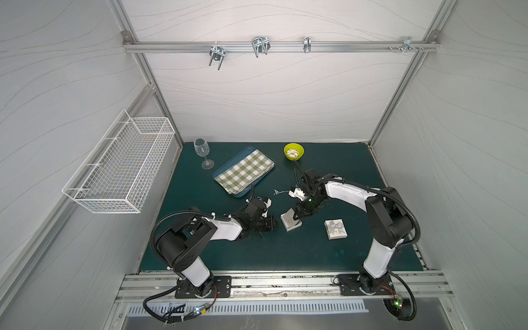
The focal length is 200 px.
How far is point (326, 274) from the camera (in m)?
0.794
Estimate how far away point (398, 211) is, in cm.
51.3
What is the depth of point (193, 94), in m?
1.005
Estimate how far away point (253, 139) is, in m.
1.252
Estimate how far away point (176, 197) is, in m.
1.014
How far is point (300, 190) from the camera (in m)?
0.869
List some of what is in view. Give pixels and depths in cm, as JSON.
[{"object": "white striped item in bowl", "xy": [292, 152], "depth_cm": 115.3}, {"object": "white slotted cable duct", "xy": [168, 309], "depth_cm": 73.0}, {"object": "aluminium base rail", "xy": [248, 287], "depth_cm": 76.4}, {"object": "clear wine glass", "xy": [201, 146], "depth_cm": 99.7}, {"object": "yellow-green plastic bowl", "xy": [299, 148], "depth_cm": 116.5}, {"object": "green checked cloth", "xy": [240, 176], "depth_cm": 107.7}]
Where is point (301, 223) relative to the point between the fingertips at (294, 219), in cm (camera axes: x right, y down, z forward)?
3.2, 2.0, 0.5
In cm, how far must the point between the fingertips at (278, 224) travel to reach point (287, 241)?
8.0
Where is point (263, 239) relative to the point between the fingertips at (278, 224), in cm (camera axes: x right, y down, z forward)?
-6.3, 5.0, -3.6
